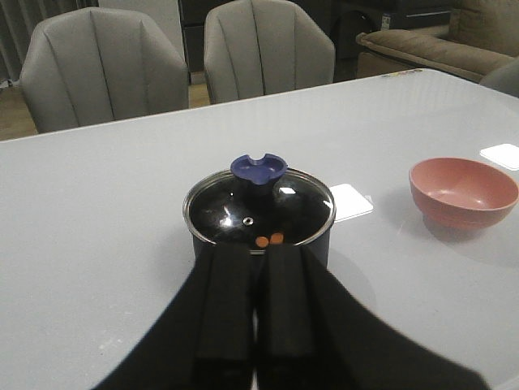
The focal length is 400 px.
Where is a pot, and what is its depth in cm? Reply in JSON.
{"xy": [260, 203], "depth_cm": 43.1}
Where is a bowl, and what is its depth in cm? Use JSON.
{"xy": [464, 194], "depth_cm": 57.8}
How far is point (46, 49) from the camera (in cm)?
116.0
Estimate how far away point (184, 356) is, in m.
0.07
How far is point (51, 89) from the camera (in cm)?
116.4
